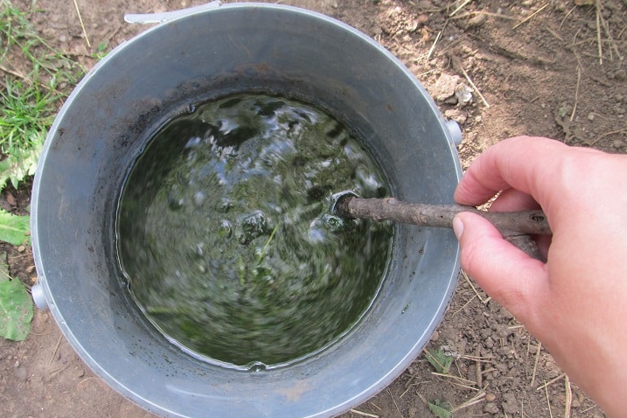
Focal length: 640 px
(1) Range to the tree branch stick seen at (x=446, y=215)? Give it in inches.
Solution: ~14 inches
